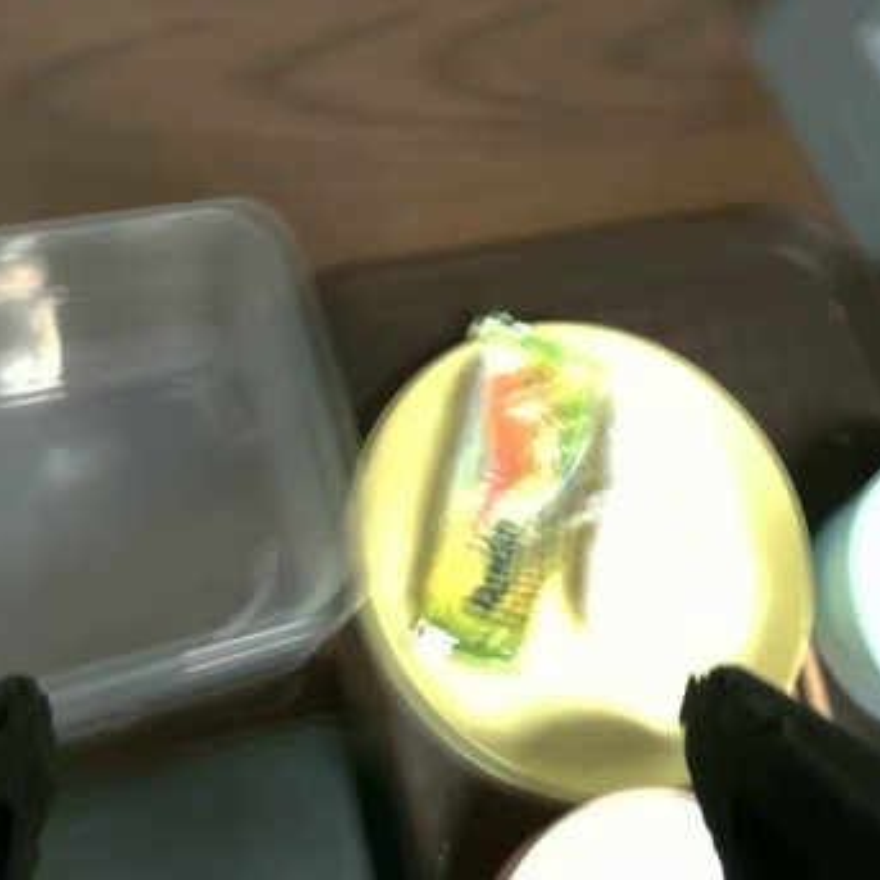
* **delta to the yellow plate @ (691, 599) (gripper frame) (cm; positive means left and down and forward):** (-13.6, 14.4, 20.4)
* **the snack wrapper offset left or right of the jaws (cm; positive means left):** -6.3
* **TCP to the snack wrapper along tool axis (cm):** 21.7
